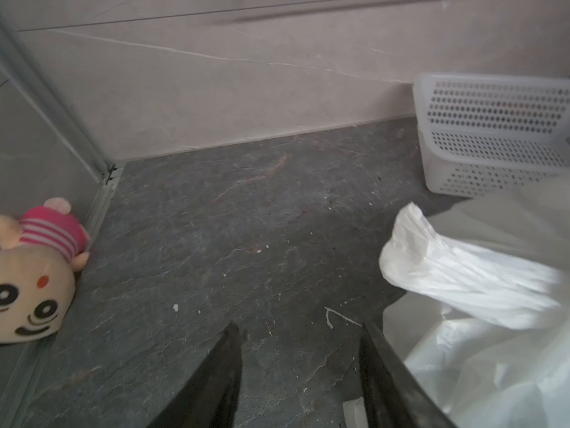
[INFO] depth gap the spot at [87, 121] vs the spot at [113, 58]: 7.2cm
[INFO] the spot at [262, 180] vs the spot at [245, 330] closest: The spot at [245, 330]
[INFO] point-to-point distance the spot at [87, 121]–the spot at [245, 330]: 49.8cm
